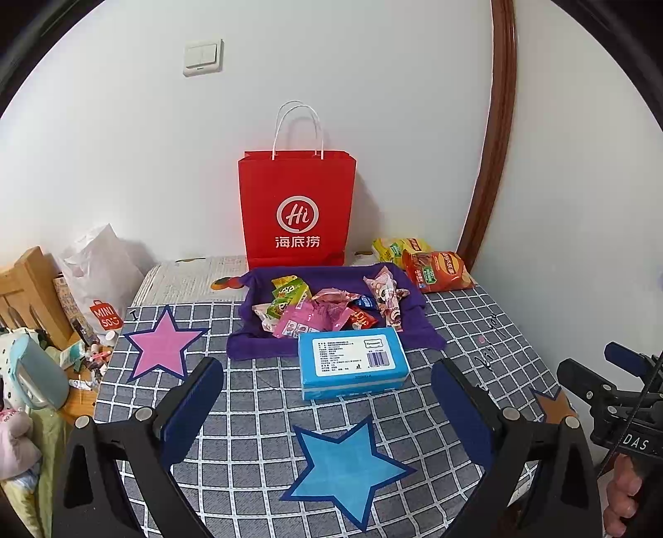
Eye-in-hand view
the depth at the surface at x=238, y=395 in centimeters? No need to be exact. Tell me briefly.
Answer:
34 cm or so.
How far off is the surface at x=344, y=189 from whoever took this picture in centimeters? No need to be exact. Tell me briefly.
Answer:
Close to 48 cm.
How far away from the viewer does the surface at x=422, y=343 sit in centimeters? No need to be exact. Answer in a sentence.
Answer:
That's 44 cm.
